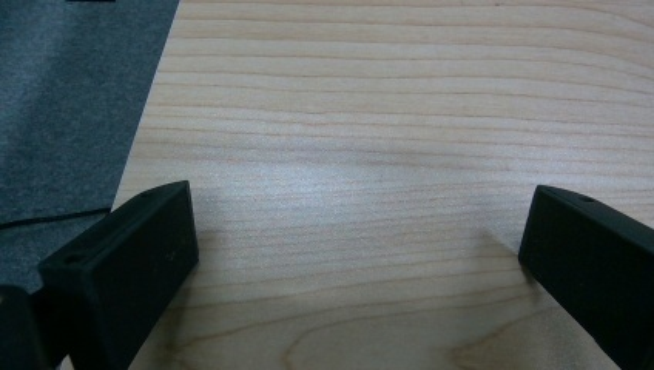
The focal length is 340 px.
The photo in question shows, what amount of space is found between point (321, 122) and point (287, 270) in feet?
0.178

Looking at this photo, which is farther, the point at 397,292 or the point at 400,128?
the point at 400,128

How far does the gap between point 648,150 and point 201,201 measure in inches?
6.09

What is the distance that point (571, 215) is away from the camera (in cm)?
6.6

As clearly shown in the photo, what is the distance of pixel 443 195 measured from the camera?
0.110 meters

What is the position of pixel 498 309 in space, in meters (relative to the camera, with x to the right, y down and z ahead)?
(0.049, 0.036, 0.095)

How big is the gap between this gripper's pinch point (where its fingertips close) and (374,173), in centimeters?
1.3

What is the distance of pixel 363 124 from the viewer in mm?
122

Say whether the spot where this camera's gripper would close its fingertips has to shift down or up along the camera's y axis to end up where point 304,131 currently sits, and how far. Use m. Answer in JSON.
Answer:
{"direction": "up", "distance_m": 0.027}

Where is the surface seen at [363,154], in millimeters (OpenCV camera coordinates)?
(13, -11, 117)

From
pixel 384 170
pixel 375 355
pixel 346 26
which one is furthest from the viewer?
pixel 346 26

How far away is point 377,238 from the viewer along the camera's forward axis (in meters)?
0.105

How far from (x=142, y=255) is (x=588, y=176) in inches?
5.28

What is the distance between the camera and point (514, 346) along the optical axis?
91mm

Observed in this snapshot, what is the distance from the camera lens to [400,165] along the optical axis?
11.5 cm

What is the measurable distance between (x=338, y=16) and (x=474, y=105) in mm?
70

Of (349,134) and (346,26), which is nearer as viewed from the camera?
(349,134)

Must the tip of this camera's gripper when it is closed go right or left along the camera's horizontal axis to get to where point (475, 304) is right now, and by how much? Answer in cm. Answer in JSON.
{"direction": "right", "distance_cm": 3.3}

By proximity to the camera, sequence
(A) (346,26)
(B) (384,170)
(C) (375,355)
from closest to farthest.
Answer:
(C) (375,355), (B) (384,170), (A) (346,26)

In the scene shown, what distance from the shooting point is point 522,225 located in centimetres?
10.6

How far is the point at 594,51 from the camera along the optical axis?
135 millimetres

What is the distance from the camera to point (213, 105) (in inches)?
4.99

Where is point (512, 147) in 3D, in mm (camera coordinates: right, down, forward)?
(65, -13, 117)

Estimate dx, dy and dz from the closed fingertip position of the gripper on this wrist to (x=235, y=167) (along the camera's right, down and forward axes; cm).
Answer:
(-4.1, -1.4, 0.2)

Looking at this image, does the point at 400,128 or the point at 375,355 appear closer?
the point at 375,355

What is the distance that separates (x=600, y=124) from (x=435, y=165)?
0.064 metres
